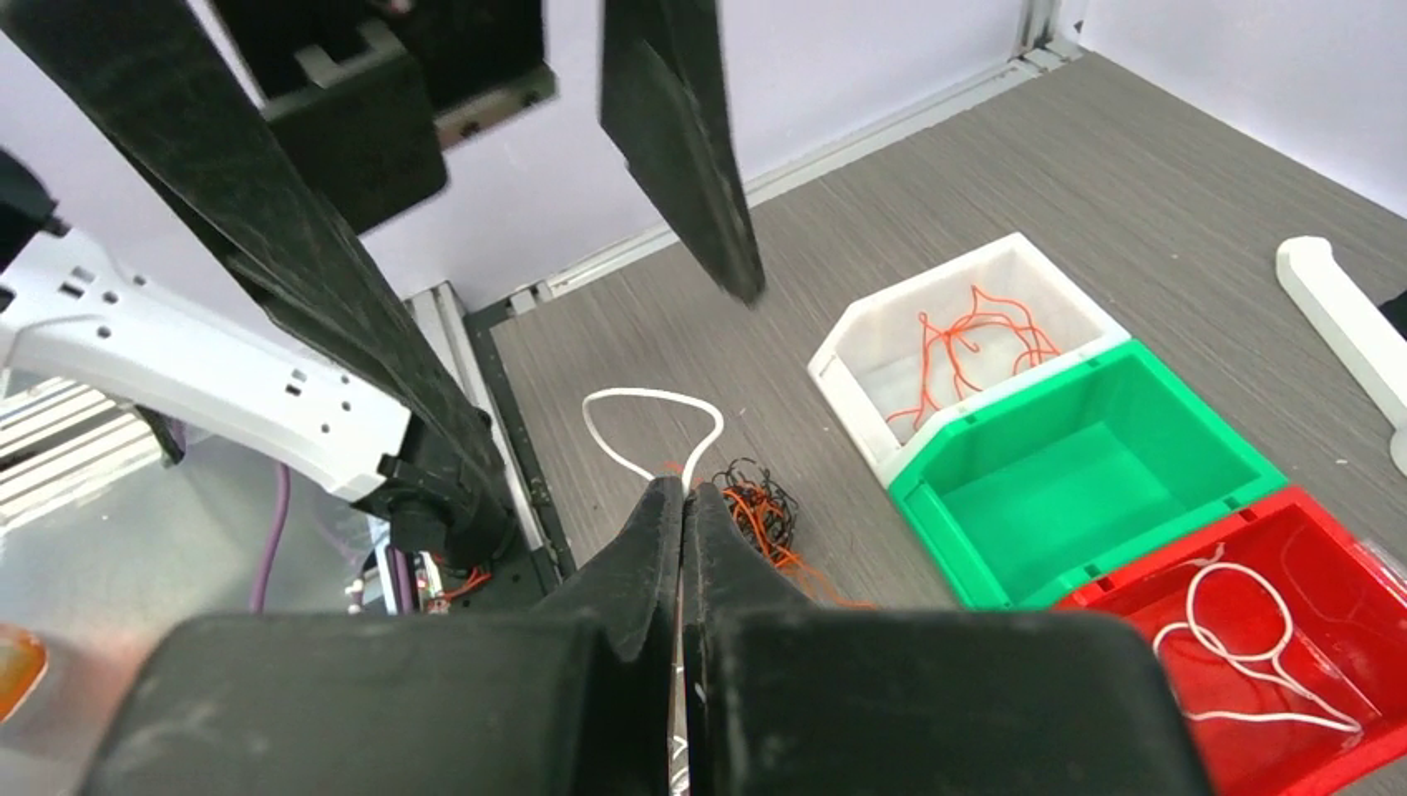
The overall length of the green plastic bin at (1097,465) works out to 183 millimetres.
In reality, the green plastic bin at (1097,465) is 120 millimetres wide.
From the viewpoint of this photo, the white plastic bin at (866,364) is 569 millimetres away.
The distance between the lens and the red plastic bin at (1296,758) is 374 millimetres.
